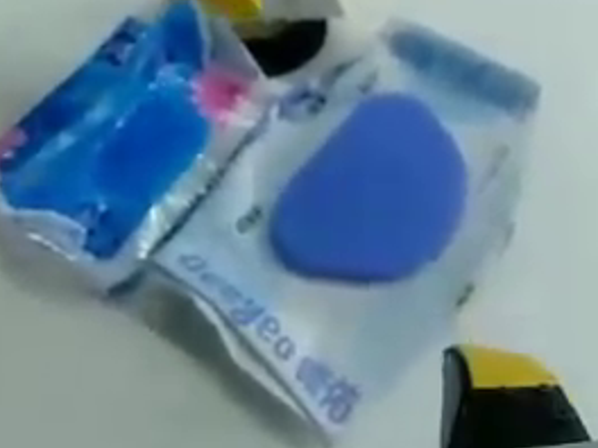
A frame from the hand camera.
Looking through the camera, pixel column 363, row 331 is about 18.9cm away.
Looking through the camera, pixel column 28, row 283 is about 18.4cm away.
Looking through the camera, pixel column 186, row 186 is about 21.1cm away.
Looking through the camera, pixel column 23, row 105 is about 23.2cm away.
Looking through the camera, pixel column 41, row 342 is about 17.3cm away.
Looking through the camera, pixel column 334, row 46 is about 27.9cm away.
